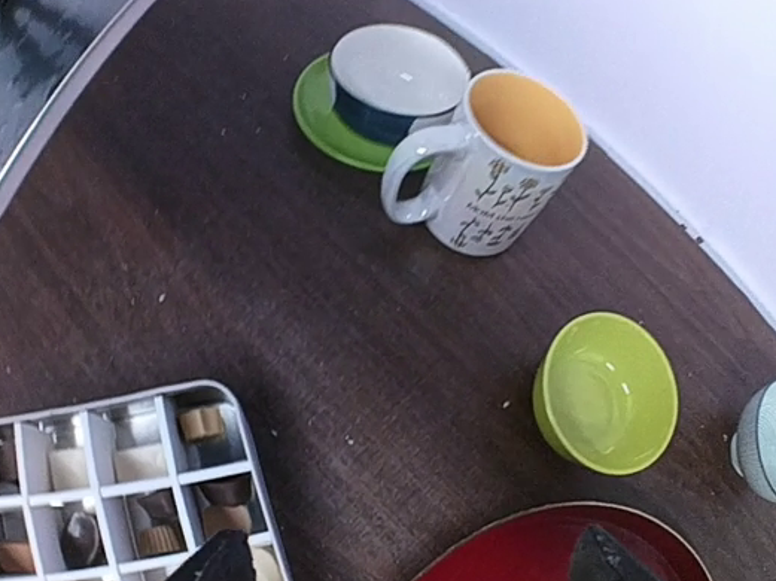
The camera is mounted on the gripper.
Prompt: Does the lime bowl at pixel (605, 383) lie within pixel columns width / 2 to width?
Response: yes

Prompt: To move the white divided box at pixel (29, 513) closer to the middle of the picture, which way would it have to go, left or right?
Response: right

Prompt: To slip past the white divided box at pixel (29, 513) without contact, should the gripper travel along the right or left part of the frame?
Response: right

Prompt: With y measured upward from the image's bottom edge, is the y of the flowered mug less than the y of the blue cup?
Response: yes

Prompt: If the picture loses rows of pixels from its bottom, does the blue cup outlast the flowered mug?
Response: yes

